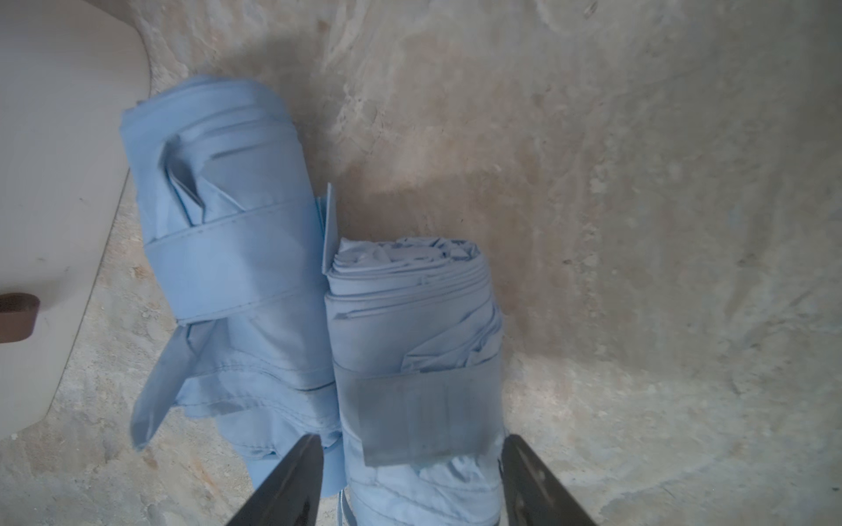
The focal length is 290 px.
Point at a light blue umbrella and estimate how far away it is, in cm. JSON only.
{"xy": [232, 216], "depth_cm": 9.9}
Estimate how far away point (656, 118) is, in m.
0.100
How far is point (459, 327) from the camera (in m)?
0.095
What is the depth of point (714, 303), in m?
0.108
